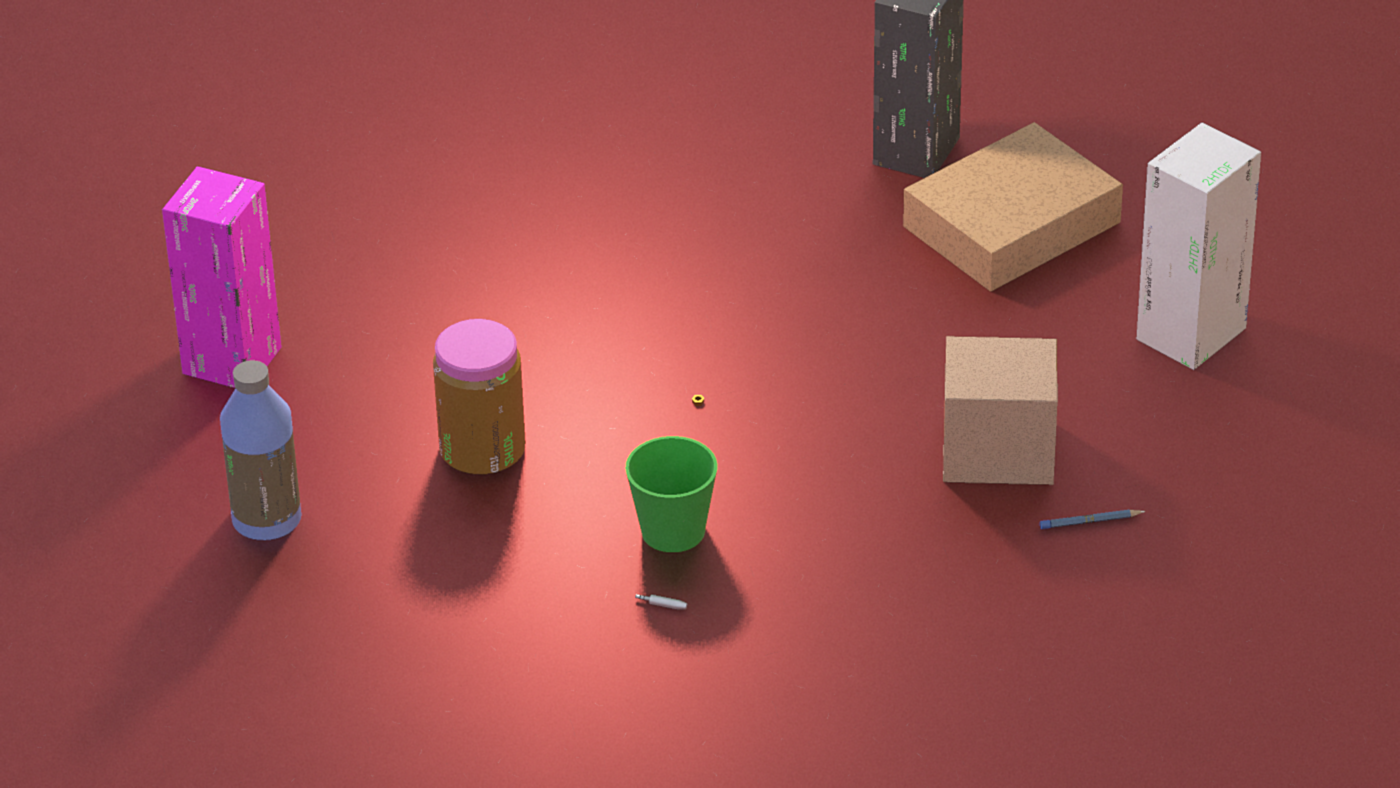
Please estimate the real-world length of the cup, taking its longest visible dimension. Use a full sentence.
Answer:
The longest visible dimension of the cup is 0.3 ft.
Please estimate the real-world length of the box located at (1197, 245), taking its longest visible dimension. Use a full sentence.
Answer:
The longest visible dimension of the box located at (1197, 245) is 0.7 ft.
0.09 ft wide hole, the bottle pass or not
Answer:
No
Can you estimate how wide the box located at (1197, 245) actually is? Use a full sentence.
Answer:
The real-world width of the box located at (1197, 245) is close to 0.3 ft.
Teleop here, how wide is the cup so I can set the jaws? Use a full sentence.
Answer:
In reality, the cup is 0.2 ft wide.
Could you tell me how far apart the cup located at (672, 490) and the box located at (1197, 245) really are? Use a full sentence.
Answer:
distance from the cup located at (672, 490) to the box located at (1197, 245) is roughly 1.7 ft
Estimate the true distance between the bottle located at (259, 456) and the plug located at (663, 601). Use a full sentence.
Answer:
Taking depth into account, the bottle located at (259, 456) and the plug located at (663, 601) are 1.2 ft apart.
